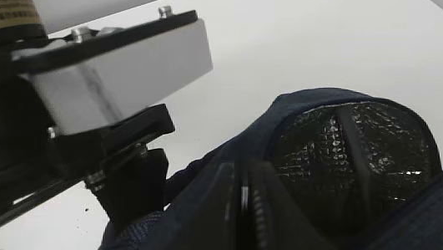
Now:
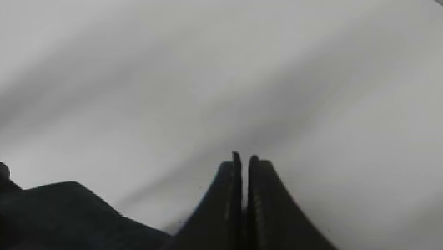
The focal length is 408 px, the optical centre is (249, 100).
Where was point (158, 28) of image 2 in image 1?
[312, 79]
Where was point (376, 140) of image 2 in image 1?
out of view
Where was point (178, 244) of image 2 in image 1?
on the gripper
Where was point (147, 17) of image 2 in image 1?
[300, 68]
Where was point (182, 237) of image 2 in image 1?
on the gripper
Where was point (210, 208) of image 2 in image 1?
on the gripper
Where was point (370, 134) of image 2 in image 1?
out of view
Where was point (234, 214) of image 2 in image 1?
on the gripper
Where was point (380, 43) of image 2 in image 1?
out of view
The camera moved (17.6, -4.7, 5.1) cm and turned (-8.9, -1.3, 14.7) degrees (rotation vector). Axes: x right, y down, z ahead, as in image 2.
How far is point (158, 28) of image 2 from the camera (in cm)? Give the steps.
In image 1: (312, 79)
Lens distortion: small
Corrected for the turn = (312, 79) rotated by (8.9, 1.3, -14.7) degrees = (307, -2)
Parallax in x = 307 - 158 = 149 px
Pixels from centre = 307 - 249 = 58 px
Depth = (focal length * move right - pixels from centre * move ahead) / parallax = (408 * 17.6 - 58 * 5.1) / 149 = (7180.8 - 295.8) / 149 = 6885 / 149 = 46.2 cm
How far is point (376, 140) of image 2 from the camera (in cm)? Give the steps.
In image 1: out of view, so can't triangulate
Depth by eye ≈ 30.5 cm
